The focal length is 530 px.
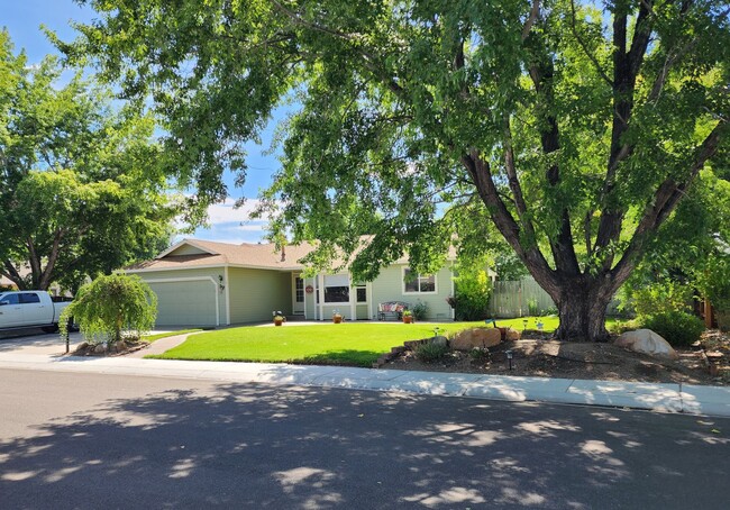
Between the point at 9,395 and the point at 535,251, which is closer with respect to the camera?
the point at 9,395

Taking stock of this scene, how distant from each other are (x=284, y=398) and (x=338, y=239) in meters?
4.68

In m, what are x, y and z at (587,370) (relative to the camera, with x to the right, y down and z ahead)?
(4.28, 2.21, 10.13)

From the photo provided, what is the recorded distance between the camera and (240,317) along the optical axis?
25953 mm

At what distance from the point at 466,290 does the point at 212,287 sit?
39.1 feet

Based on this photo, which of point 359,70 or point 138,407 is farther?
point 359,70

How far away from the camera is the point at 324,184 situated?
9891mm

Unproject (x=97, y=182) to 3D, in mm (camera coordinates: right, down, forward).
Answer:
(-11772, -3184, 23188)

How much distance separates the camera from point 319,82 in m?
11.6

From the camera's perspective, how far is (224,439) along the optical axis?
6426mm

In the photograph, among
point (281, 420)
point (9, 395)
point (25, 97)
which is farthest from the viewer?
point (25, 97)

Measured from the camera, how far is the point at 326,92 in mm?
10750

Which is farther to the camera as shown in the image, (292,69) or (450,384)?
(292,69)

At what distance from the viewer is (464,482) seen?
16.0 ft

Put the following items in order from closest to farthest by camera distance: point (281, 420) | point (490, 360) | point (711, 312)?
1. point (281, 420)
2. point (490, 360)
3. point (711, 312)

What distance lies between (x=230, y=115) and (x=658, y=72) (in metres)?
7.93

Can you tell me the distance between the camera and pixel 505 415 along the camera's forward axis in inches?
297

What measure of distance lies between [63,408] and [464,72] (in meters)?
7.93

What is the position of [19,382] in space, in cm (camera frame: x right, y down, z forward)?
(-730, 269, 1115)

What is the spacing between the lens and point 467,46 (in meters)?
11.3

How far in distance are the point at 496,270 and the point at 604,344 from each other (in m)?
18.1

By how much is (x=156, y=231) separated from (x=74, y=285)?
919 centimetres

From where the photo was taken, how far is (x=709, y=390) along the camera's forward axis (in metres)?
8.55
